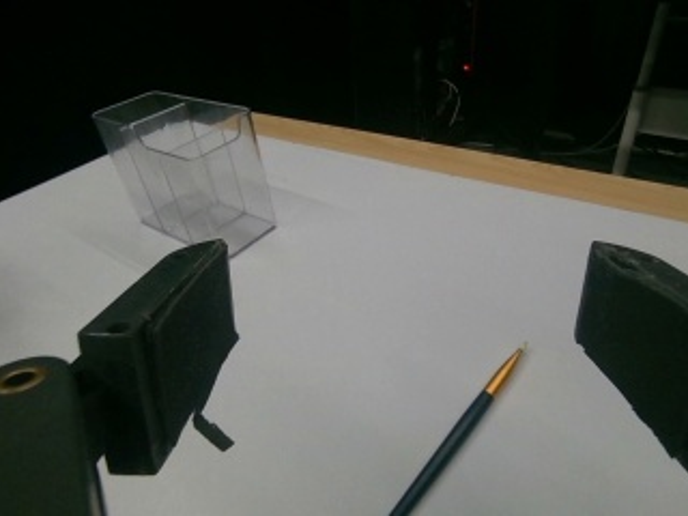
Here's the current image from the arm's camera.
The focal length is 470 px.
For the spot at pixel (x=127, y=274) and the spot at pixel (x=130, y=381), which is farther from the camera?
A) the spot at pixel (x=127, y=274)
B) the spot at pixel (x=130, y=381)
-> A
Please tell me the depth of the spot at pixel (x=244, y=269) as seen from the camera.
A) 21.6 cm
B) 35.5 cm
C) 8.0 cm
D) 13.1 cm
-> B
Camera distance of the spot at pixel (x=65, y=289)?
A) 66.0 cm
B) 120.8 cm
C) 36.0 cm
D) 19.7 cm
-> C
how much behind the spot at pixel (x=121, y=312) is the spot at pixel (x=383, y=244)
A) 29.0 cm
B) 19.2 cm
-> A
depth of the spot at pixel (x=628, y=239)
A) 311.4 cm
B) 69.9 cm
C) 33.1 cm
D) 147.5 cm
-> C
